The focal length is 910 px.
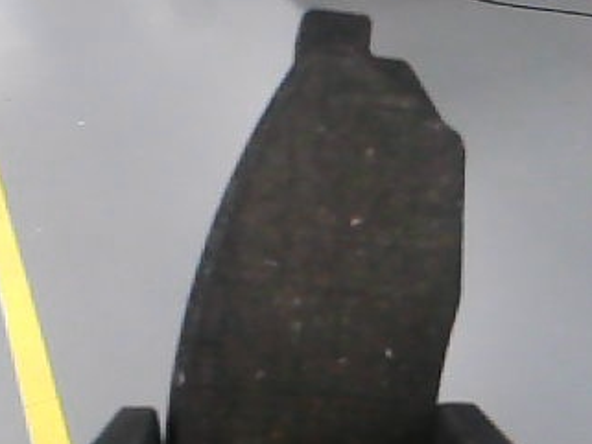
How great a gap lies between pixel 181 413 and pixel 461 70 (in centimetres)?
240.3

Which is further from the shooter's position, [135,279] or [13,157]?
[13,157]

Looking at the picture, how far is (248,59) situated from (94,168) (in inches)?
25.18

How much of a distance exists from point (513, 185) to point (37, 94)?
1.264 meters

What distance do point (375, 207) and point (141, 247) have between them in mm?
1765

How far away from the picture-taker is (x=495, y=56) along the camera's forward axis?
8.164ft

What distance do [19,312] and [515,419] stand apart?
3.013 feet

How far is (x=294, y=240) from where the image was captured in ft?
0.381

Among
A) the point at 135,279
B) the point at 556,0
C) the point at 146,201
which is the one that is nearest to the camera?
the point at 135,279

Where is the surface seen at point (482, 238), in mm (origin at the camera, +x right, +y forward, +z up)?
(373, 1821, -34)

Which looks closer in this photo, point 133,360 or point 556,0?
point 133,360

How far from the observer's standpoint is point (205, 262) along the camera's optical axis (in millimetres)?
116

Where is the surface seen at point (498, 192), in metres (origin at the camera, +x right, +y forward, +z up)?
(0.436, 1.954, 0.063)

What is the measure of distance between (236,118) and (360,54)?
2.167 meters

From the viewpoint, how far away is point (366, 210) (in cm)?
11.7

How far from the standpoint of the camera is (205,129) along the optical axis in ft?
7.313

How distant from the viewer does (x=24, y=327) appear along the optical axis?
1.673 metres

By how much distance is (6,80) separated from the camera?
2506 millimetres

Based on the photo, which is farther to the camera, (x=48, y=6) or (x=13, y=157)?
(x=48, y=6)

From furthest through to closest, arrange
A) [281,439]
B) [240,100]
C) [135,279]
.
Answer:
[240,100] > [135,279] > [281,439]

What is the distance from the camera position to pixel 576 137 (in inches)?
83.72

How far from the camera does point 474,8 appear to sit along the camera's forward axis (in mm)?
2755

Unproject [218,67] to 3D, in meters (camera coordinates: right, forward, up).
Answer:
(-0.213, 2.509, 0.425)
